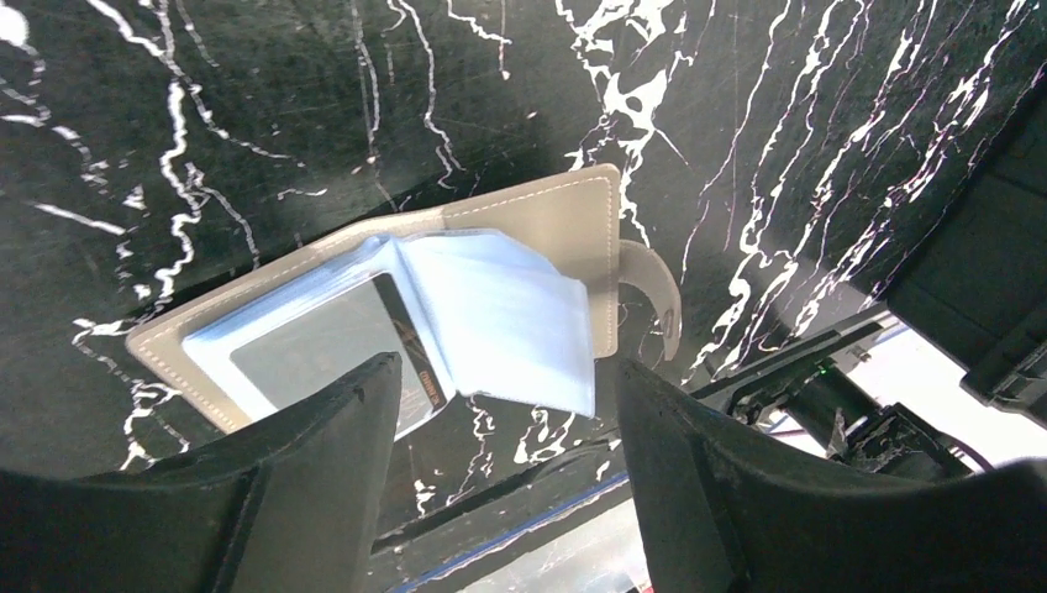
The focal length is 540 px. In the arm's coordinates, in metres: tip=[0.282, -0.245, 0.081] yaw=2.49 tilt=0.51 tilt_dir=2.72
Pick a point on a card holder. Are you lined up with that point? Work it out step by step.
Card holder: at (554, 213)
Going straight down, the gripper lands at: (442, 273)
Gap right in the picture ≈ 0.043 m
Gap up in the picture ≈ 0.009 m
Picture right, in the arm's axes = (cos(yaw), sin(yaw)) = (cos(2.49), sin(2.49)) = (-0.795, 0.606)
Picture up, in the arm's axes = (-sin(yaw), cos(yaw)) = (-0.606, -0.795)
Move = gap right × picture right + gap up × picture up = 0.043 × (-0.795, 0.606) + 0.009 × (-0.606, -0.795) = (-0.040, 0.019) m
Target = tip + move = (0.282, -0.245) + (-0.040, 0.019) = (0.242, -0.226) m
Distance to move = √((-0.040)² + 0.019²) = 0.044 m
Lined up (within 0.02 m)? 0.044 ≥ 0.02, so no
